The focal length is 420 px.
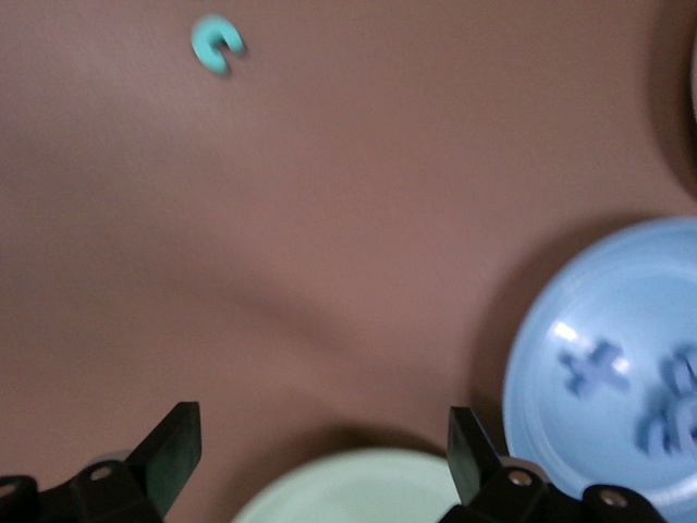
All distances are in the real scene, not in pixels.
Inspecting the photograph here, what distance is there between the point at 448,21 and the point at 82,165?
0.712 feet

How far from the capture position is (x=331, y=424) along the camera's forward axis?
24.9 centimetres

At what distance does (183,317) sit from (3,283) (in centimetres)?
10.0

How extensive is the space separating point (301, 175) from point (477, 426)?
160 millimetres

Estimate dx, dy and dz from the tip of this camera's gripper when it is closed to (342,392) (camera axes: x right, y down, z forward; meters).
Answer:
(0.005, 0.012, 0.084)

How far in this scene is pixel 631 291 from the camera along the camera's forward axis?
0.243m

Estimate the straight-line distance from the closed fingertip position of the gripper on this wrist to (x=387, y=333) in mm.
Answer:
90

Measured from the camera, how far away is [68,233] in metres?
0.233

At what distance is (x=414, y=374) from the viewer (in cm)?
24.9

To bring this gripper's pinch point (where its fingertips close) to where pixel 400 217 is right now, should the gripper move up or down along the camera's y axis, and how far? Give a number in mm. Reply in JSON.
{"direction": "up", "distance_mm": 90}

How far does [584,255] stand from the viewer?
0.778 feet

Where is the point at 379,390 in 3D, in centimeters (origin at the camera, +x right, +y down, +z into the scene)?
(1.6, 7.3, 24.9)

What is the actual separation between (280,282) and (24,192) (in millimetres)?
148

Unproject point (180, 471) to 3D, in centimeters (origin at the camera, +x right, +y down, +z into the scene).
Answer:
(-5.5, 6.5, 13.3)

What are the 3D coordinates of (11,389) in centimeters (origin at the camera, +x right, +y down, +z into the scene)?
(-19.4, 7.0, 23.9)

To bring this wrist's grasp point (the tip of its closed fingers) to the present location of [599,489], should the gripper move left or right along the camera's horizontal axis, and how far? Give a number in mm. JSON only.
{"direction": "right", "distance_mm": 69}

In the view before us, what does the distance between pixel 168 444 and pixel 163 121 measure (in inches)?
6.94

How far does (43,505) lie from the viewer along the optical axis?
99 millimetres

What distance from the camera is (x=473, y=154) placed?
0.239m

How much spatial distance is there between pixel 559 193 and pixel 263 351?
7.65 inches

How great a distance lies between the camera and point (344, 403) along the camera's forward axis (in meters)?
0.248

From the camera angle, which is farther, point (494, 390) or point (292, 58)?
point (494, 390)

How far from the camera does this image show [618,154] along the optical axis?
0.797ft
